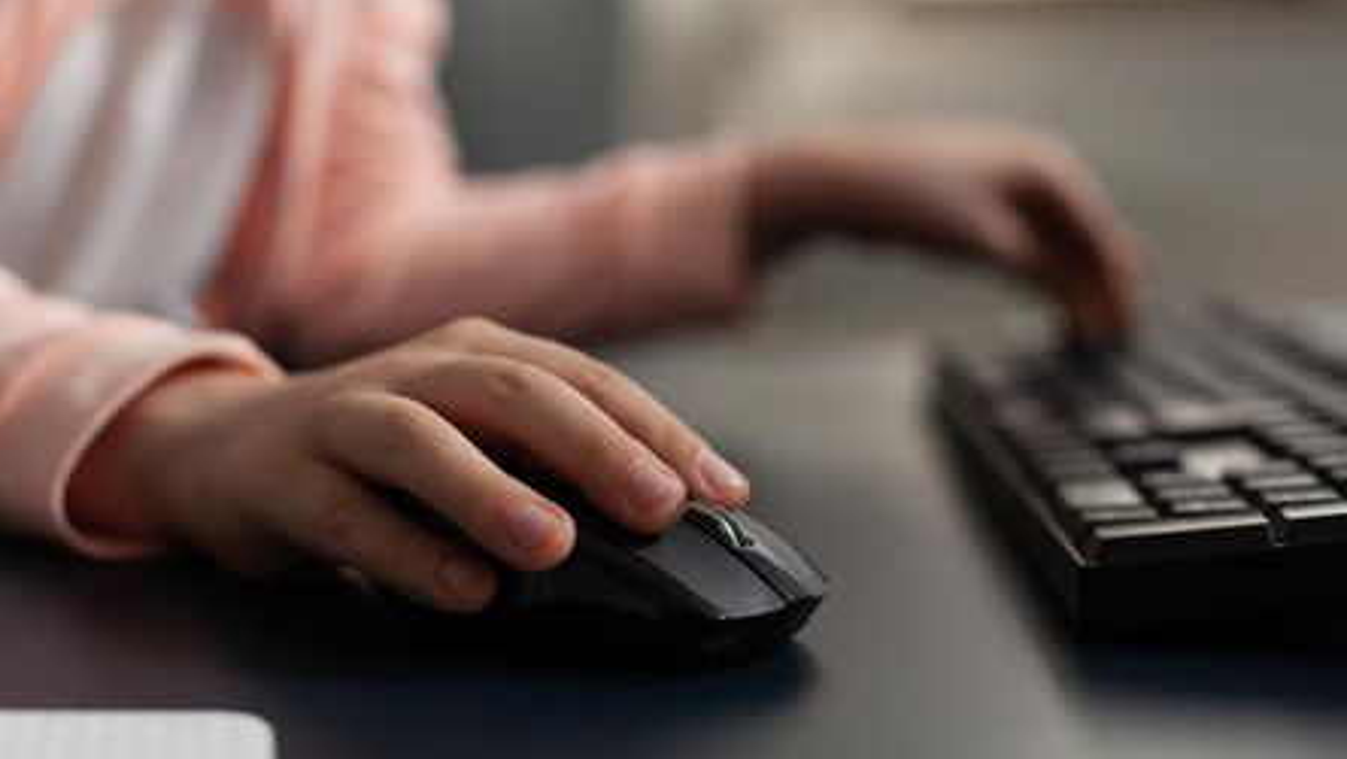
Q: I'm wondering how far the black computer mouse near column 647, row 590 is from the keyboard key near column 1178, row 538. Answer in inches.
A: 4.4 in.
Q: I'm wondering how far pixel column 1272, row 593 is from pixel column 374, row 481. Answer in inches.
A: 7.3 in.
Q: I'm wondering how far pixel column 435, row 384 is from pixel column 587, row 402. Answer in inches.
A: 1.3 in.
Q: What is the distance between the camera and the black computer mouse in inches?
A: 21.8 in.
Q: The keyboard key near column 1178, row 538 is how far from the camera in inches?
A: 22.5 in.
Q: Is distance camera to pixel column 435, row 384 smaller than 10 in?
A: No.
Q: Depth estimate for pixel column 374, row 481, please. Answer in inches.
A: 23.4 in.
